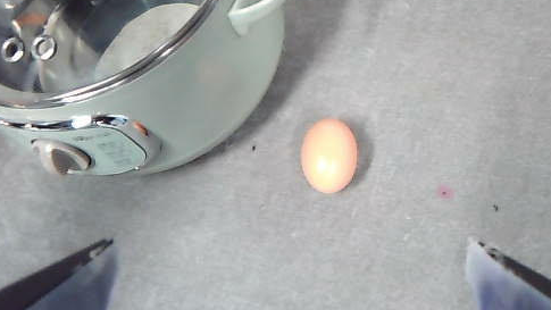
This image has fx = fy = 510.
Input: Tell me how wide the egg at 328,157 is.
Output: 4.3 cm
Input: How far away does the table at 523,53 sit from the point where this was shot?
Output: 40.9 cm
